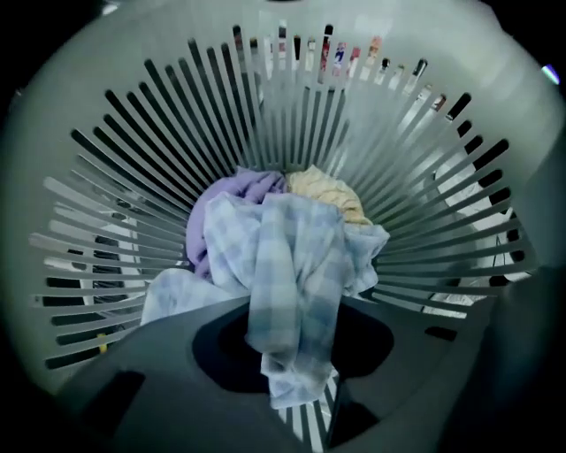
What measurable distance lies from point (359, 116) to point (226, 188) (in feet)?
0.613

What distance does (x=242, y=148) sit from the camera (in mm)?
175

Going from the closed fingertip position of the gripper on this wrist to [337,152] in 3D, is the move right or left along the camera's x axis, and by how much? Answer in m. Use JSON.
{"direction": "right", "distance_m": 0.062}

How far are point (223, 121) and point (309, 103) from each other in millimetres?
105

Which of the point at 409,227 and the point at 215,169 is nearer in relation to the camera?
the point at 409,227

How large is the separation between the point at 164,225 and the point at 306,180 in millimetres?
219

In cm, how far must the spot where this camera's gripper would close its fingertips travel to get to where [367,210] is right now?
15.5

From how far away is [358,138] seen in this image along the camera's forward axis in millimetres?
129

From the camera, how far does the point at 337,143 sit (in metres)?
0.152

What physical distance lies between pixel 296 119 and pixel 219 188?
13.9 cm

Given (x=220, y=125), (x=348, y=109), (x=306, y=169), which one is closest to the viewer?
(x=348, y=109)

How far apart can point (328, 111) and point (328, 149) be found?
0.175ft

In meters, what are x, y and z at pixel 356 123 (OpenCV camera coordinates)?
(0.079, -0.116, 0.117)

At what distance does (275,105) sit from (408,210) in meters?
0.199

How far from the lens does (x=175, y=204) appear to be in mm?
155

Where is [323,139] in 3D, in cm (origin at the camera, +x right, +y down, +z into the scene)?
(5.0, -11.9, 15.7)

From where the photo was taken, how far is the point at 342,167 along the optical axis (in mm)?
175

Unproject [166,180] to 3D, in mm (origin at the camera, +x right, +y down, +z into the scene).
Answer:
(-147, -57, 127)

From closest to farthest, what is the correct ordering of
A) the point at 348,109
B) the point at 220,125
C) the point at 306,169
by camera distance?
the point at 348,109 < the point at 220,125 < the point at 306,169

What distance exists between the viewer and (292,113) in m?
0.136

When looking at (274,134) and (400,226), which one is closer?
(400,226)

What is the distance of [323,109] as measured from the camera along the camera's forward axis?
0.122 m

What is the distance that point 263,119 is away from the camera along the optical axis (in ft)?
0.475

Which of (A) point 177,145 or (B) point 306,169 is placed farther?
(B) point 306,169

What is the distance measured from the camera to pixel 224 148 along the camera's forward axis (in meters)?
0.160

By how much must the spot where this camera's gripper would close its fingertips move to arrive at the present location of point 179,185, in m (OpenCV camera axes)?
(-0.153, -0.110, 0.038)
